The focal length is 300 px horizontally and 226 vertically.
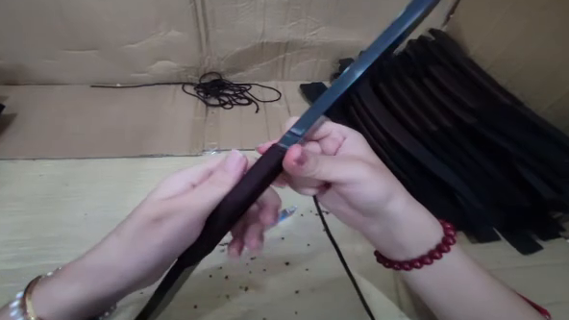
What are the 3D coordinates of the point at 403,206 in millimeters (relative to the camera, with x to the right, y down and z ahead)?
(76, 39, 205)

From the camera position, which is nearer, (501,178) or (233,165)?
(233,165)

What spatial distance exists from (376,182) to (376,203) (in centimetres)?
1.9

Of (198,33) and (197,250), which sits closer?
(197,250)

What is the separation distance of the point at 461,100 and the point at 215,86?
0.406m

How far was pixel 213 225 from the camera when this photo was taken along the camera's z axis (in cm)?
17.7

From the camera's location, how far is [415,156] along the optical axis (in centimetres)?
40.1

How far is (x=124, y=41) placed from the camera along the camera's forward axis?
465 mm

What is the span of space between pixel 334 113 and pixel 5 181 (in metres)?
0.492

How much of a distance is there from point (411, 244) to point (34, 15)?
631 millimetres

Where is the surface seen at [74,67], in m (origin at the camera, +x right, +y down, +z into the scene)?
(-0.382, -0.222, 0.502)

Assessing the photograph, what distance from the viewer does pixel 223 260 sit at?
1.150ft

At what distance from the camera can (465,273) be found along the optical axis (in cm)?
22.7

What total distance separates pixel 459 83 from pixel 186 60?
441 millimetres

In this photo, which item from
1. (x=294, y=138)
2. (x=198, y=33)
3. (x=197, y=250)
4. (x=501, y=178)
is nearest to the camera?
(x=294, y=138)

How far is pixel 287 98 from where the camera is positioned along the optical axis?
56.1 cm

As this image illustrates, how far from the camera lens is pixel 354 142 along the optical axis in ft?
0.672

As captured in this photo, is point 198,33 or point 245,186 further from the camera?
point 198,33

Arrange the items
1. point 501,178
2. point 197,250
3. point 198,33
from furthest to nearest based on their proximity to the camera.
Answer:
point 198,33 → point 501,178 → point 197,250

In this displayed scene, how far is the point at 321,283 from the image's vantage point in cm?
34.5

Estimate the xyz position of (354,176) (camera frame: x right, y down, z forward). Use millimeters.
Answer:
(41, 12, 183)

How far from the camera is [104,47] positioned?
18.63 inches

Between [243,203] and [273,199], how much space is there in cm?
2.8
